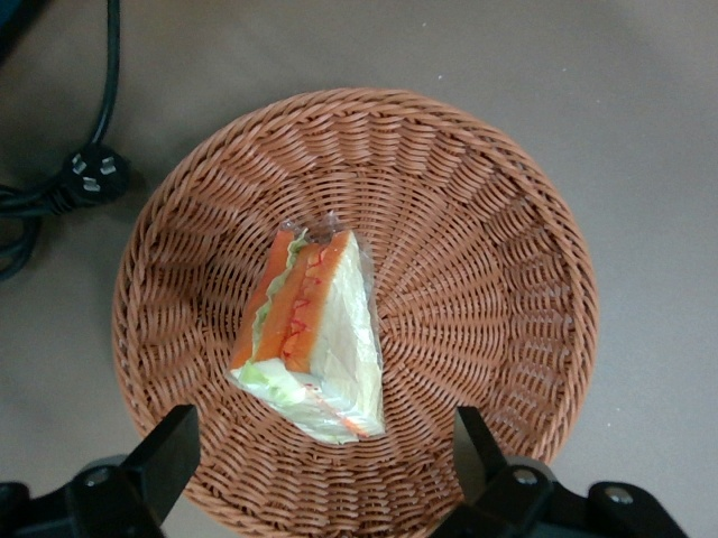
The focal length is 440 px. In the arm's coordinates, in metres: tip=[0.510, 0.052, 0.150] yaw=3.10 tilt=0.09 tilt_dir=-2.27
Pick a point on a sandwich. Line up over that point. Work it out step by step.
Sandwich: pixel (312, 337)
Spot straight below the gripper: (330, 385)
Error right in the image ≈ -0.008 m
Error up in the image ≈ 0.023 m
Image right, in the arm's axes = (cos(yaw), sin(yaw)) = (cos(3.10), sin(3.10)) = (-0.999, 0.042)
Image up, in the arm's axes = (-sin(yaw), cos(yaw)) = (-0.042, -0.999)
Move = error right · image right + error up · image up = -0.008 · (-0.999, 0.042) + 0.023 · (-0.042, -0.999) = (0.007, -0.023) m
Target = tip + move = (0.510, 0.052) + (0.007, -0.023) = (0.517, 0.029) m
Length of the move = √(0.007² + (-0.023)²) = 0.024 m
Lined up before moving (within 0.02 m)? 0.024 ≥ 0.02, so no
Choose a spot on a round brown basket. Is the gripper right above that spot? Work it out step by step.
Round brown basket: pixel (494, 224)
Spot straight below the gripper: (330, 385)
Error right in the image ≈ 0.110 m
Error up in the image ≈ 0.073 m
Image right, in the arm's axes = (cos(yaw), sin(yaw)) = (cos(3.10), sin(3.10)) = (-0.999, 0.042)
Image up, in the arm's axes = (-sin(yaw), cos(yaw)) = (-0.042, -0.999)
Move = error right · image right + error up · image up = 0.110 · (-0.999, 0.042) + 0.073 · (-0.042, -0.999) = (-0.113, -0.068) m
Target = tip + move = (0.510, 0.052) + (-0.113, -0.068) = (0.397, -0.016) m
Length of the move = √((-0.113)² + (-0.068)²) = 0.132 m
Lined up (within 0.02 m)? 0.132 ≥ 0.02, so no
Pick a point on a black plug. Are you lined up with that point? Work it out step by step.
Black plug: pixel (93, 175)
Spot straight below the gripper: (330, 385)
Error right in the image ≈ -0.146 m
Error up in the image ≈ 0.105 m
Image right, in the arm's axes = (cos(yaw), sin(yaw)) = (cos(3.10), sin(3.10)) = (-0.999, 0.042)
Image up, in the arm's axes = (-sin(yaw), cos(yaw)) = (-0.042, -0.999)
Move = error right · image right + error up · image up = -0.146 · (-0.999, 0.042) + 0.105 · (-0.042, -0.999) = (0.141, -0.111) m
Target = tip + move = (0.510, 0.052) + (0.141, -0.111) = (0.651, -0.059) m
Length of the move = √(0.141² + (-0.111)²) = 0.179 m
Lined up (within 0.02 m)? 0.179 ≥ 0.02, so no
